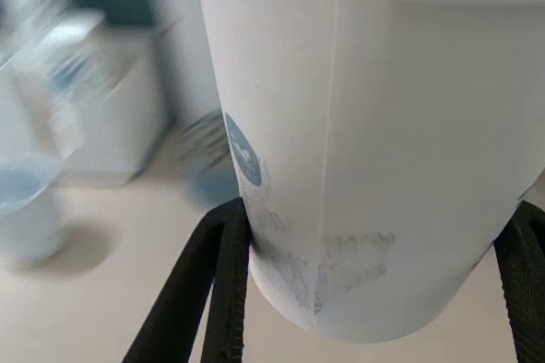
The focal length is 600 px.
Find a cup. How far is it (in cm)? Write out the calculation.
Pixel: (8, 195)
Endpoints: (8, 158), (16, 263)
Size in pixels = sqrt((16 - 8)^2 + (263 - 158)^2) = 105 px
Real size: about 9.9 cm
Distance = focal length * real size / size in pixels = 600 * 9.9 / 105 = 56.6 cm
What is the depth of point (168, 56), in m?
0.66
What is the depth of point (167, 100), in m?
0.66
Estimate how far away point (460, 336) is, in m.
0.48
